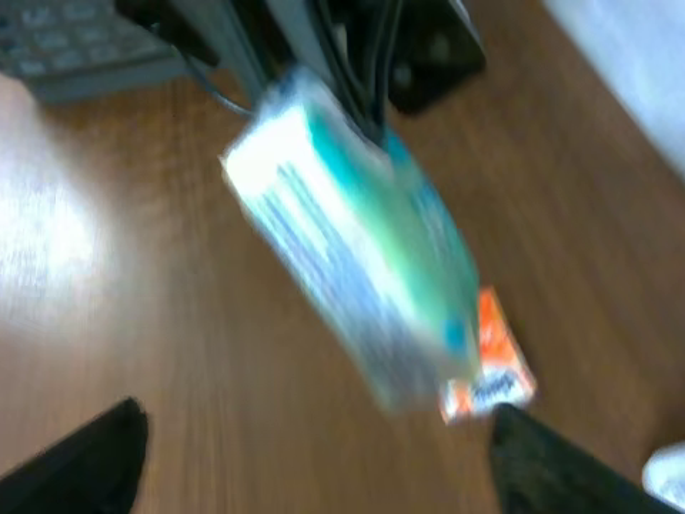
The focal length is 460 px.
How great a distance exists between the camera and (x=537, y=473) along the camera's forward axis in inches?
3.00

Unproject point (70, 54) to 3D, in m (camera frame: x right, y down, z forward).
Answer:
(-0.265, -0.197, 0.433)

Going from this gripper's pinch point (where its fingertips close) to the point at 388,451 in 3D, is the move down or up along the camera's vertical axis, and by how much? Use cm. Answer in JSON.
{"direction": "down", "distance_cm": 8.7}

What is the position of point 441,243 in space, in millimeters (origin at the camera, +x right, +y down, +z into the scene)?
(24, -3, 117)

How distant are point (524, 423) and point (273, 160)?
2.66 inches

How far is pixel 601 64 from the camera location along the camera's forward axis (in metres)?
0.460

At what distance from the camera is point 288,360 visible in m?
0.324

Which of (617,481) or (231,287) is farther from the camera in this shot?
(231,287)

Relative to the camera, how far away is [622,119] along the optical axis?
42.8 cm

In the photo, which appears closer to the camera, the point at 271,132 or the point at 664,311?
the point at 271,132

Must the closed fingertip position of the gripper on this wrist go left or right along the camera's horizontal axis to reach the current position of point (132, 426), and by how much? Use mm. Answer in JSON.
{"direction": "left", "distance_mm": 34}

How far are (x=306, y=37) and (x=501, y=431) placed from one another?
0.097 metres

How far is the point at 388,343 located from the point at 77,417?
0.292 m

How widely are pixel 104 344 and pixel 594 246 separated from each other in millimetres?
376

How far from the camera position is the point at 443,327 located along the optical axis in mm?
105

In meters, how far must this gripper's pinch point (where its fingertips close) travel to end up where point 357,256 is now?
0.036

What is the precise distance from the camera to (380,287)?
0.331ft

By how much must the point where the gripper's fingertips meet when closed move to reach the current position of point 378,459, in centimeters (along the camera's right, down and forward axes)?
(2.8, 9.1, 19.4)

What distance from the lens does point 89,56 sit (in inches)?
17.26

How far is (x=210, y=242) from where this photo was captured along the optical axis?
379 millimetres

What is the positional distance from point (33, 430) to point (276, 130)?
324mm

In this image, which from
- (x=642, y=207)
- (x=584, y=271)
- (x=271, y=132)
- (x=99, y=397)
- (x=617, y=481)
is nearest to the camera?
(x=617, y=481)

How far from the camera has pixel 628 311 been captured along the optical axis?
0.333m

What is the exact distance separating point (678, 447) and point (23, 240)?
508mm

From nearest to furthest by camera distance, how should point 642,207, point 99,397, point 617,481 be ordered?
point 617,481
point 99,397
point 642,207

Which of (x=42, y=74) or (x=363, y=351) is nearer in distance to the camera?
(x=363, y=351)

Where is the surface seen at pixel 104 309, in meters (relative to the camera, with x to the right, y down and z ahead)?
(-0.185, 0.041, 0.350)
